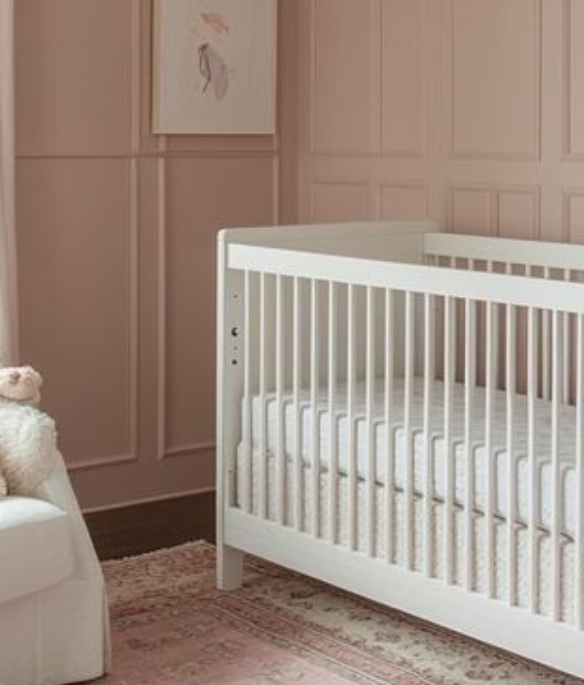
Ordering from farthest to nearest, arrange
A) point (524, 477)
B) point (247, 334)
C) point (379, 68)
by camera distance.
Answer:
point (379, 68)
point (247, 334)
point (524, 477)

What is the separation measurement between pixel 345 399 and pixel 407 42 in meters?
1.33

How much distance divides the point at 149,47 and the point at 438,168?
978 mm

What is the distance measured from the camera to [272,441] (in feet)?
12.1

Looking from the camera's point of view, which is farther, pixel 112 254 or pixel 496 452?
pixel 112 254

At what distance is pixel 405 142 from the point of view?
441cm

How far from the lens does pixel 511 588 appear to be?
10.2 feet

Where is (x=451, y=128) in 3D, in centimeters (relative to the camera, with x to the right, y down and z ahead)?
(48, -64, 427)

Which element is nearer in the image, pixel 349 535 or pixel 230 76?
pixel 349 535

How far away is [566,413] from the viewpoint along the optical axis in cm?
359

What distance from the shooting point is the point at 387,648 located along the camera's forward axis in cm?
339

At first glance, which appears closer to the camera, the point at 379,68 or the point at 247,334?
the point at 247,334

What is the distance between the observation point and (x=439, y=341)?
4.40 metres

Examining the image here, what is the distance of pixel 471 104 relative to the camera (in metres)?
4.20

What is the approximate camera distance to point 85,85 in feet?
14.1

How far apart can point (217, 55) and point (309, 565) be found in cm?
177

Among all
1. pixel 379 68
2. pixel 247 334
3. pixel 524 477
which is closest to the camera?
pixel 524 477

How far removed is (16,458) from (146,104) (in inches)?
65.8

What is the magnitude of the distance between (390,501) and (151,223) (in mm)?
1514

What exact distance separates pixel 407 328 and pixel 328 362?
1.50 feet

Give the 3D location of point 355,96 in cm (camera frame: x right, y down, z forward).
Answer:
(20, -79, 457)

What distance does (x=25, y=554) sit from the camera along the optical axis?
2934mm

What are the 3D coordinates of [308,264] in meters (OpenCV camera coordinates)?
(0.04, -0.20, 3.56)
